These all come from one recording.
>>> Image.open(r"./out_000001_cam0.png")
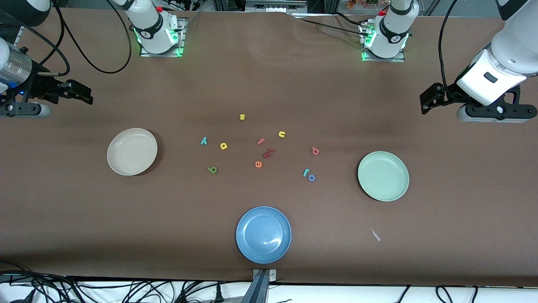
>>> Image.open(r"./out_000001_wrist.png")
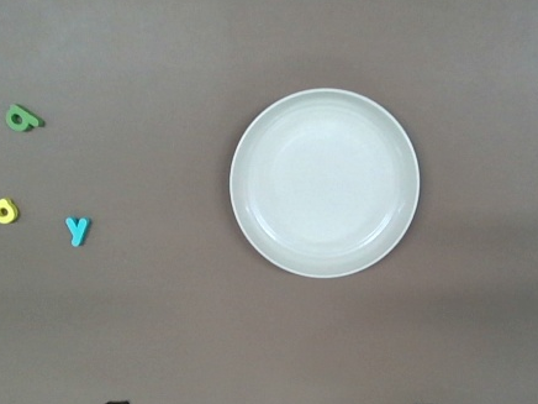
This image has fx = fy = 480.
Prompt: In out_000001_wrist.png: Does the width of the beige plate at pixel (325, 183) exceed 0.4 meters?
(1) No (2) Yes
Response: 1

